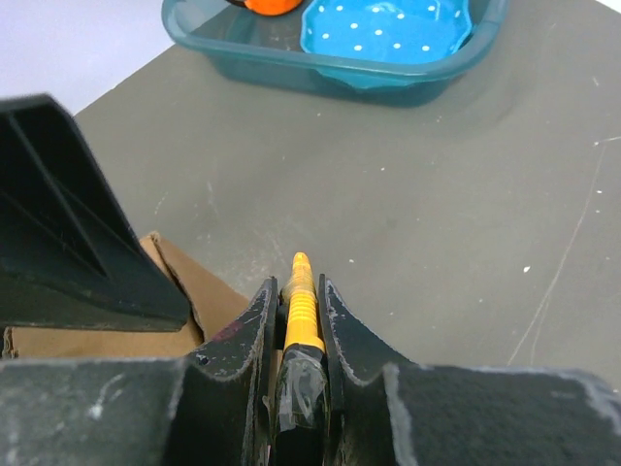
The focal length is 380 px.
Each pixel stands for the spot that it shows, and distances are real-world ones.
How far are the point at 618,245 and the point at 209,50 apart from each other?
444mm

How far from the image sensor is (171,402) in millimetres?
32

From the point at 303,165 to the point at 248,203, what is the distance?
0.074 meters

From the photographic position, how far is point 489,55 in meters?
0.437

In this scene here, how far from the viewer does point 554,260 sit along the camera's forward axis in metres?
0.347

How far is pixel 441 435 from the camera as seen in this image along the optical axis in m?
0.030

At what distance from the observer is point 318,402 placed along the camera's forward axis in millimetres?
76

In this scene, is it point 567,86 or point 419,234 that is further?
point 567,86

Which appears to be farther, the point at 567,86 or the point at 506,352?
the point at 567,86

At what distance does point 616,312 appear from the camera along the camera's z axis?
323 millimetres

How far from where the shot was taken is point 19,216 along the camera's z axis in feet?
0.302

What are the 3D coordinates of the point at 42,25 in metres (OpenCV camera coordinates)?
(-0.329, -0.258, 0.461)

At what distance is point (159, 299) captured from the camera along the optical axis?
4.77 inches

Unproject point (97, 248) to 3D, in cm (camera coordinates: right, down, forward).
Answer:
(-6.2, 0.3, 11.1)

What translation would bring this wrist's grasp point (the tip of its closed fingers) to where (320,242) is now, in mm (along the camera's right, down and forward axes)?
(14, -14, 242)

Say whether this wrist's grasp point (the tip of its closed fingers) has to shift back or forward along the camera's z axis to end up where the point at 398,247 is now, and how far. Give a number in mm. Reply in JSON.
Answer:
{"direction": "forward", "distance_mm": 227}

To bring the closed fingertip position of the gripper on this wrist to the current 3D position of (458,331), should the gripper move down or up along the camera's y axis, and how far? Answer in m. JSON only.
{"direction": "down", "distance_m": 0.065}

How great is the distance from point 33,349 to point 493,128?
0.428 metres

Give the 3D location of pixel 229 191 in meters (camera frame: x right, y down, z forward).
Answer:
(-0.092, -0.050, 0.431)

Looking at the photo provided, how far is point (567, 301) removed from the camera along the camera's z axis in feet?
1.092

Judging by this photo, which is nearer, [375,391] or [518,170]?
[375,391]

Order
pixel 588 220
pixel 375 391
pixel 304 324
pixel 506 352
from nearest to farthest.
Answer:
pixel 375 391
pixel 304 324
pixel 506 352
pixel 588 220

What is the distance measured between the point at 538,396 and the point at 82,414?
0.038 metres

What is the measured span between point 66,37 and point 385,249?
485 millimetres

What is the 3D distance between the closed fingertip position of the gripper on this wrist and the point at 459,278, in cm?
25.2

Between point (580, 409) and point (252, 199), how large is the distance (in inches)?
15.91

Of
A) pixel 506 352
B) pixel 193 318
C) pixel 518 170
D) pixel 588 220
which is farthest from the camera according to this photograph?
pixel 518 170
